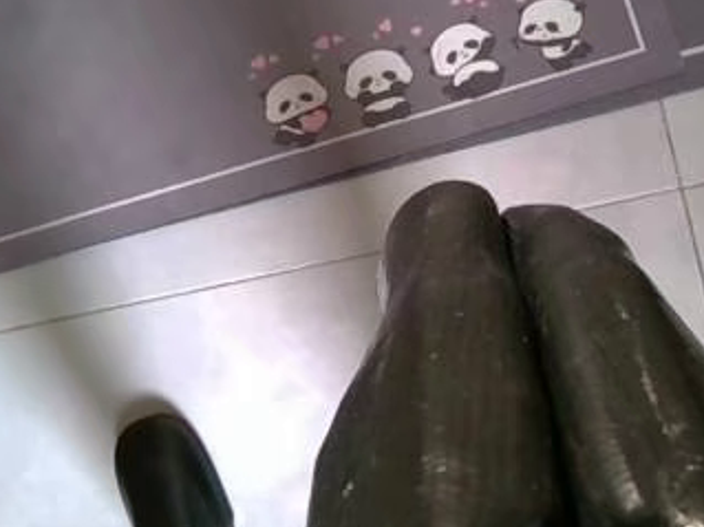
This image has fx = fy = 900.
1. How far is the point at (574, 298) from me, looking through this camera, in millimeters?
70 mm.
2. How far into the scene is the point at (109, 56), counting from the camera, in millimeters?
It's about 688 mm away.
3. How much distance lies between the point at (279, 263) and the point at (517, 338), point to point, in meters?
Around 0.591 m, point to point.
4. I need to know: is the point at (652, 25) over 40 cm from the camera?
yes
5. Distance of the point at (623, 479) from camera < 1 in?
no
